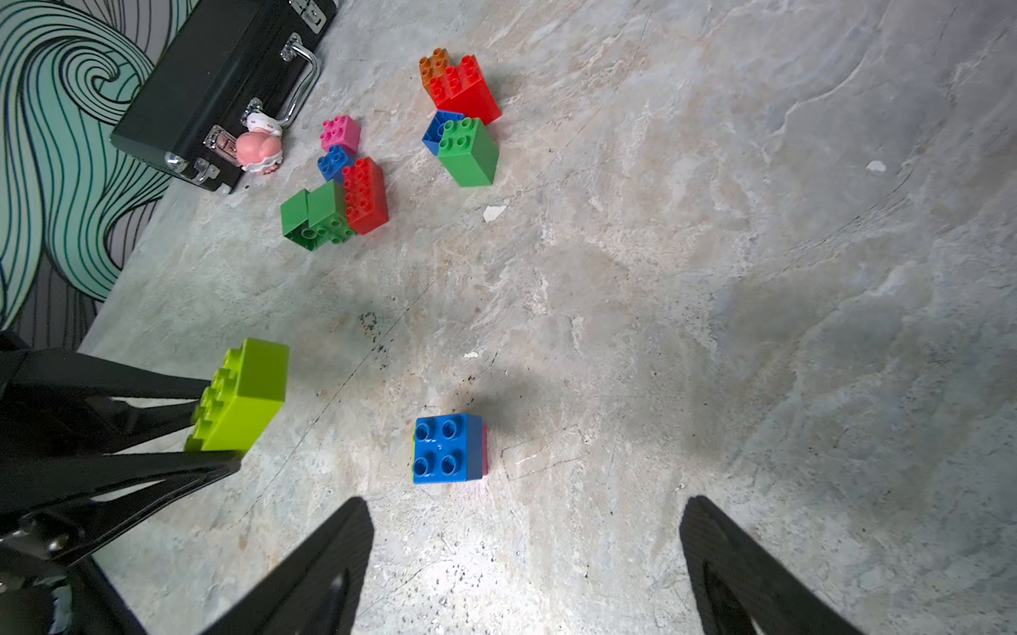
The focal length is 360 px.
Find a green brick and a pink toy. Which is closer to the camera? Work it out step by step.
Green brick: at (467, 151), depth ≈ 27.8 cm
Pink toy: at (259, 144), depth ≈ 41.4 cm
Comparison: 27.8 < 41.4
Answer: green brick
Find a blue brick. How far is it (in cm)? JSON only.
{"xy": [450, 435], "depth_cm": 20.0}
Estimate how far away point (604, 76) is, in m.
0.302
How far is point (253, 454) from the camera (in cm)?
30.6
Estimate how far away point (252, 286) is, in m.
0.373
